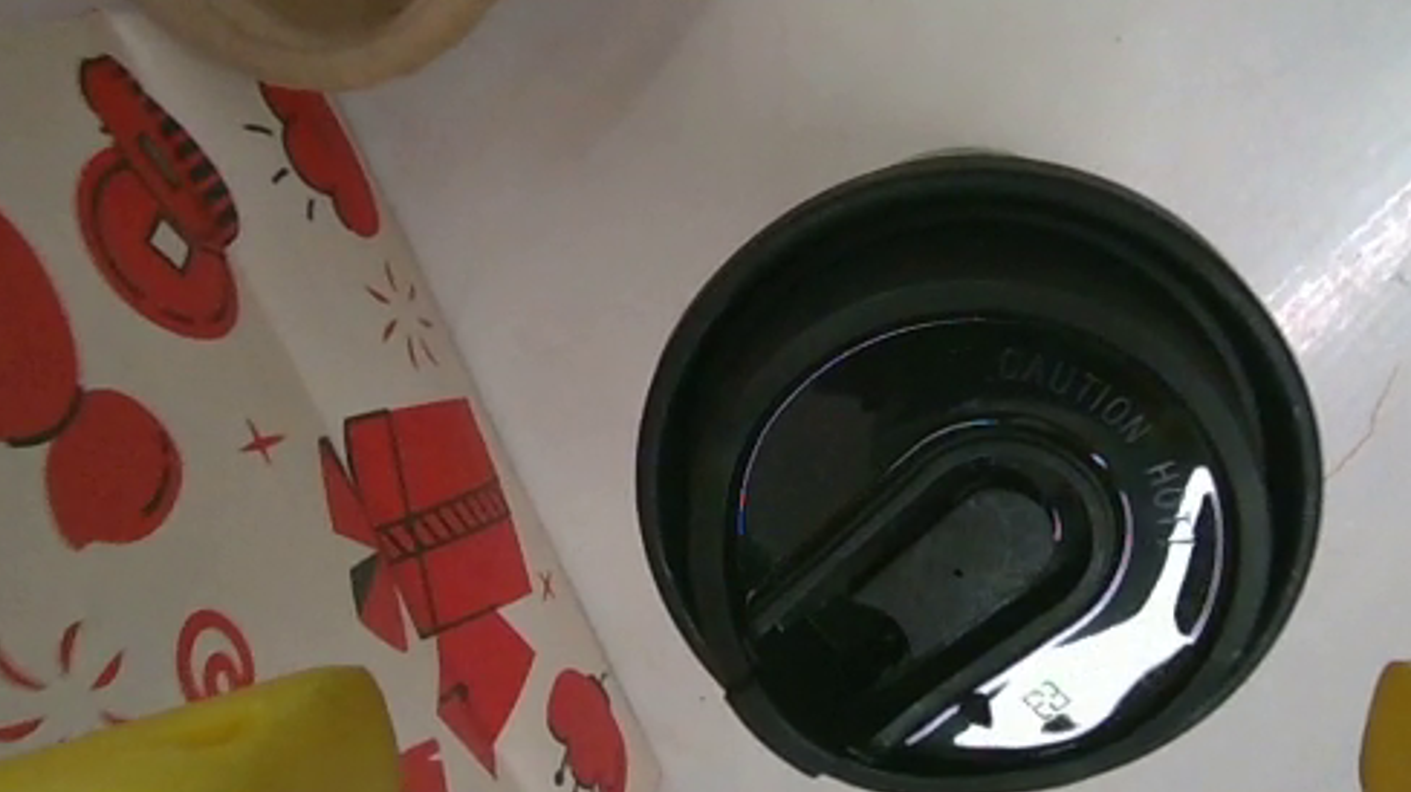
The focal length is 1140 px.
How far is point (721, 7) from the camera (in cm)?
24.1
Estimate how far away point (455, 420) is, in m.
0.252
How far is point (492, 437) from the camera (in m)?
0.268
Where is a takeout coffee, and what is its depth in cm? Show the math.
Location: (978, 461)
Endpoints: (680, 626), (1277, 327)
Size in the image = sqrt((1277 - 680)**2 + (626 - 327)**2) = 668 px
Physical size ~ 8.5 cm
Distance from the camera = focal length * physical size / size in the image = 1140 * 8.5 / 668 = 14.5 cm
